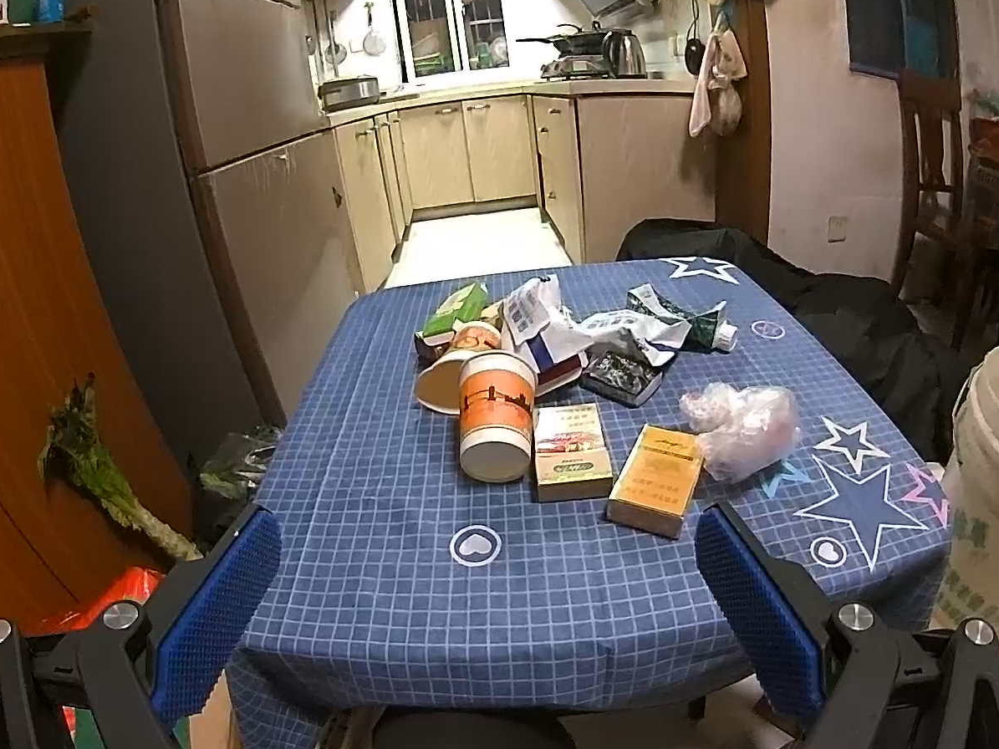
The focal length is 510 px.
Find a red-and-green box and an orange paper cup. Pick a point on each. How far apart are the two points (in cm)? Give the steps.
Red-and-green box: at (572, 453), depth ≈ 38.1 cm
Orange paper cup: at (496, 417), depth ≈ 37.8 cm
Difference in the image plane ≈ 6.4 cm
Depth difference = 38.1 − 37.8 = 0.3 cm
Total distance = √(difference in the image plane² + depth difference²) = √(6.4² + 0.3²) = 6.4 cm
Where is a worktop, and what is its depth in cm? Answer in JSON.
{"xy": [403, 591], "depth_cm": 31.4}
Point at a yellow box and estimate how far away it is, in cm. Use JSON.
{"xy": [655, 480], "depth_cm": 34.2}
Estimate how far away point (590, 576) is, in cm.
30.7
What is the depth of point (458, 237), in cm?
276.6
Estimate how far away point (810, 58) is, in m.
1.163
